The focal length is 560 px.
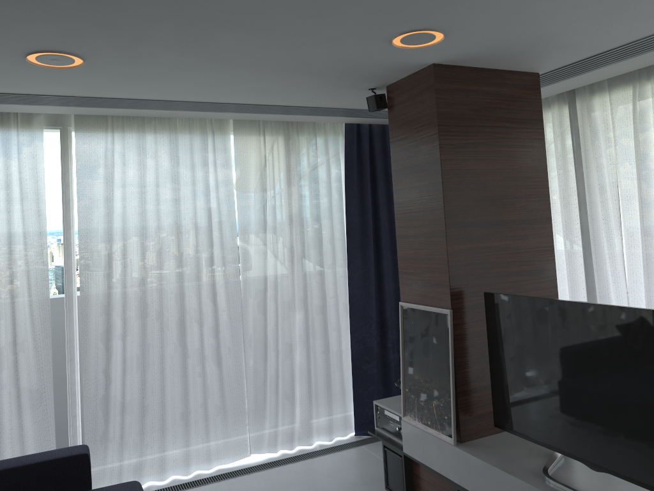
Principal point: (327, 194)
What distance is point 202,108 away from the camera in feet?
12.6

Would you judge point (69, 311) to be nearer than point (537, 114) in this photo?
No

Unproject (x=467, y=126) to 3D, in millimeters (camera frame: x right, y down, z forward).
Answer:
(790, -388, 3179)

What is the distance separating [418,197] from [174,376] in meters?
2.20

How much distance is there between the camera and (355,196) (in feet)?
15.5

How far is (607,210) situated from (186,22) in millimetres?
3055

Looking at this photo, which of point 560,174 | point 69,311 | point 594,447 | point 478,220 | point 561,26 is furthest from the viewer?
point 560,174

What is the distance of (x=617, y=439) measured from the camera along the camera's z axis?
2.31 meters

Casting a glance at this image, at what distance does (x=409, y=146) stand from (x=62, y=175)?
240 centimetres

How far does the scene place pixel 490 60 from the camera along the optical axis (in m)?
3.13

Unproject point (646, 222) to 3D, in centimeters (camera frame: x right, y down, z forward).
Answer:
(202, 17, 357)

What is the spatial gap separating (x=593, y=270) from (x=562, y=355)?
168cm

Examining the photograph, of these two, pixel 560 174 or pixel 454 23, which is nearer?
pixel 454 23

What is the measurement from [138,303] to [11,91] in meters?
1.61

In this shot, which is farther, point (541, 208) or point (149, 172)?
point (149, 172)

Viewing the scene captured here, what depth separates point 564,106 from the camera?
4.20 metres

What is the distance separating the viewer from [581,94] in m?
4.00

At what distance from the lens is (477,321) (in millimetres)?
3094

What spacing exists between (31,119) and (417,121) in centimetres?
256

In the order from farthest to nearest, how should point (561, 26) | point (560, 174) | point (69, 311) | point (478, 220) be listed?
point (560, 174)
point (69, 311)
point (478, 220)
point (561, 26)

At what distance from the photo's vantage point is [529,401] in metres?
2.74

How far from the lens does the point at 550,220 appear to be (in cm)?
339

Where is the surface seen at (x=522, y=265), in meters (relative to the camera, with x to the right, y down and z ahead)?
(1.13, 0.41, 3.27)
